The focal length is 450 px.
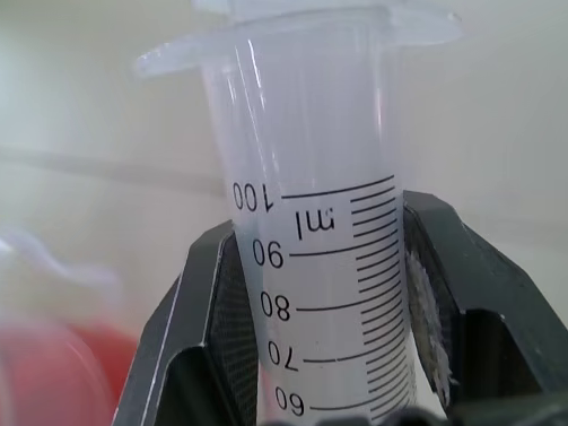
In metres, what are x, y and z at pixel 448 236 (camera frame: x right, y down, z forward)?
(0.026, 0.004, 0.071)

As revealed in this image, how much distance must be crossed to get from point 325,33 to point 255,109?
0.016 m

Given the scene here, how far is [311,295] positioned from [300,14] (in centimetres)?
4.7

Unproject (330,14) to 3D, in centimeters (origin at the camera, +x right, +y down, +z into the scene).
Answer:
(0.7, -3.1, 6.8)

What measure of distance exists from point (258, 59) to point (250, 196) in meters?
0.023

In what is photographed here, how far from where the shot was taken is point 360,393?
84mm

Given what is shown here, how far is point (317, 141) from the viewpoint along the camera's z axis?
7.3 cm

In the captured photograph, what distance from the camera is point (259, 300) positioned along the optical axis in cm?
8.3

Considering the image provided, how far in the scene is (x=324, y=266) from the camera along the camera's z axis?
0.078 m

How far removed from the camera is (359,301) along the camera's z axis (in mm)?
80

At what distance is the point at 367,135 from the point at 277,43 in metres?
0.021

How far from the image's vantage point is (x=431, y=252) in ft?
0.226

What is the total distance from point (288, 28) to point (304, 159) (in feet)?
0.069

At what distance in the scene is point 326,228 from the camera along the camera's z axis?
76 mm

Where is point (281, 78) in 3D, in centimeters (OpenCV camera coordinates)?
(0.0, -2.2, 7.1)

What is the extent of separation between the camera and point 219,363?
63 millimetres

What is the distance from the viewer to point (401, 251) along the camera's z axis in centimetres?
8.3
